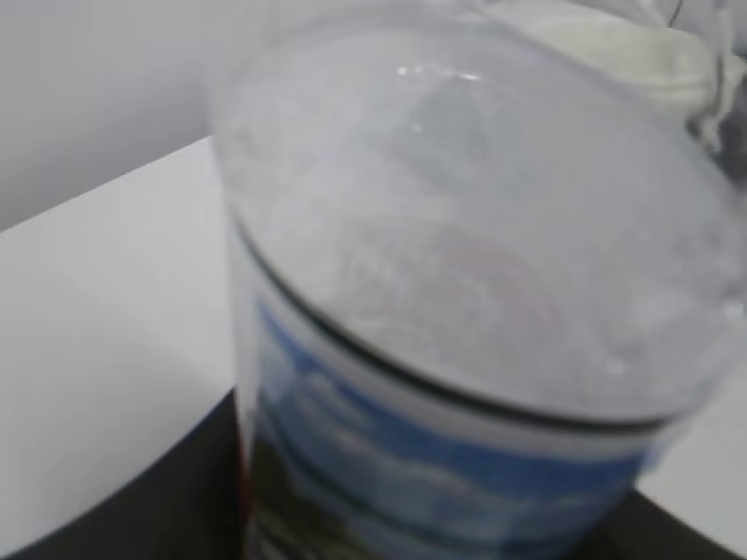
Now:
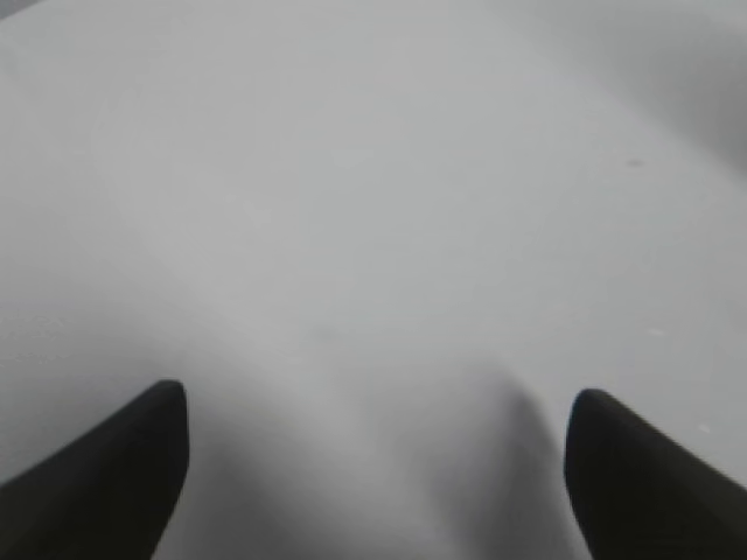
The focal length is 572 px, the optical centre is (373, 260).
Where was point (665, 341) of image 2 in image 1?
out of view
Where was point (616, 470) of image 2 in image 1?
on the gripper
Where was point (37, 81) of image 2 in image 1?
out of view
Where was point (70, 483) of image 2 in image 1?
on the gripper
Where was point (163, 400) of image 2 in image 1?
on the gripper
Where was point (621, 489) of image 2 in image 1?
on the gripper
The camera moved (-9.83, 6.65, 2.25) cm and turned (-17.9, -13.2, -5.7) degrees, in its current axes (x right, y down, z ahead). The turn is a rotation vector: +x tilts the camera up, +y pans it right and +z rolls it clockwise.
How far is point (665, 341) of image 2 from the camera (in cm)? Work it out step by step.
Same point in image 1: out of view, so can't triangulate
Depth by eye ~ 14.9 cm
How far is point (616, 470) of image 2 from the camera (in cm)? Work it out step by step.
Same point in image 1: it moves with the camera, so can't triangulate
Depth by eye ~ 9.9 cm
